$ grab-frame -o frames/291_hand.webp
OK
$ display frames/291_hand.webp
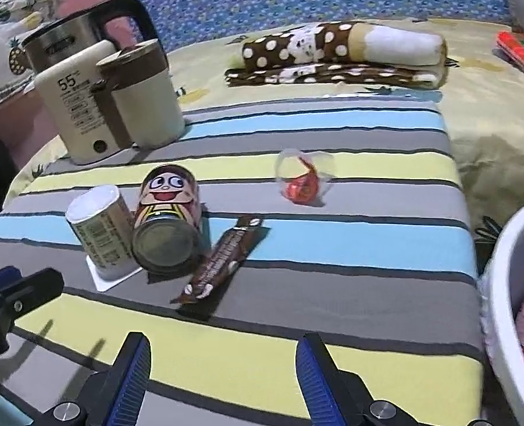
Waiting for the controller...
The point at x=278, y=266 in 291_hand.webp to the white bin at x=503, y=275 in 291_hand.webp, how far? Approx. 5.8 inches
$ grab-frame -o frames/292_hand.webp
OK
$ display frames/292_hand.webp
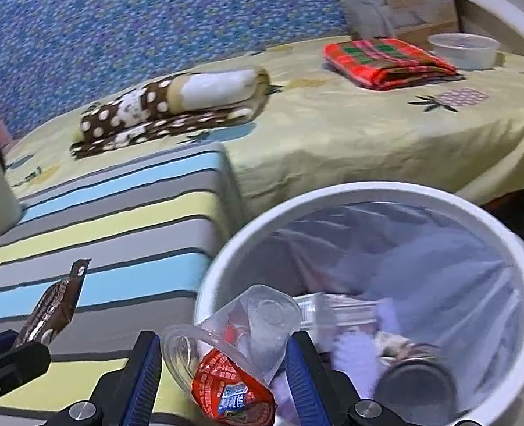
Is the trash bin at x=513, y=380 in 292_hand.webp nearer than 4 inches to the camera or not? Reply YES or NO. NO
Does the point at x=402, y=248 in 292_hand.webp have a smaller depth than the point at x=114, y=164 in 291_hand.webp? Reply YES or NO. YES
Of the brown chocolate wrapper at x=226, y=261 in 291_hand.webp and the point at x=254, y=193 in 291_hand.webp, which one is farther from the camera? The point at x=254, y=193 in 291_hand.webp
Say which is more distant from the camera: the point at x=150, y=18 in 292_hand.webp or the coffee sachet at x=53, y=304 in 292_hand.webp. The point at x=150, y=18 in 292_hand.webp
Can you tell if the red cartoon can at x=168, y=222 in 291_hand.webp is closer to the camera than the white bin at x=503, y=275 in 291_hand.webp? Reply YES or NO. NO
